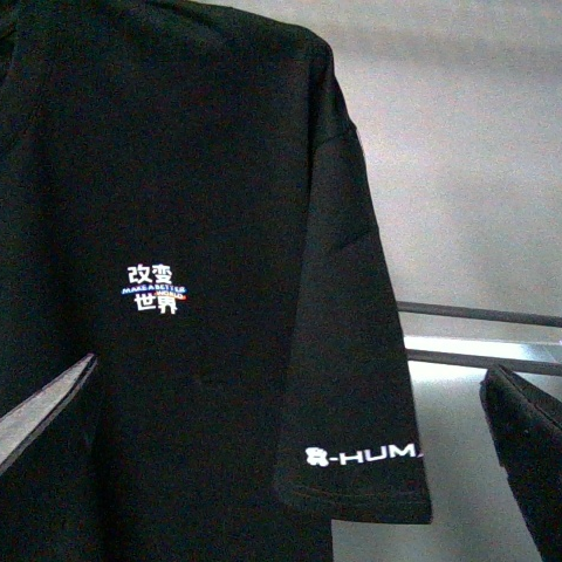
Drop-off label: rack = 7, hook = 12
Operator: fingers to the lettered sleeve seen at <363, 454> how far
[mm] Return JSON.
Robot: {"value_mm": 189}
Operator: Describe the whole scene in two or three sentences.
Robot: A black short-sleeved T-shirt fills the left and middle of the view, with a small print on its front and white lettering near the sleeve hem. Behind it are a plain grey surface and dark horizontal bars on the right. Dark gripper parts show at the left and right edges.
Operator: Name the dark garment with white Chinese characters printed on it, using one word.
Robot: T-shirt
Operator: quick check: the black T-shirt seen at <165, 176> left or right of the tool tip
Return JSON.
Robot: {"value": "left"}
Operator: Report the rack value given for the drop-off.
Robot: The rack is 7.
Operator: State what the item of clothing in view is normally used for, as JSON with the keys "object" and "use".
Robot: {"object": "T-shirt", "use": "worn on the upper body"}
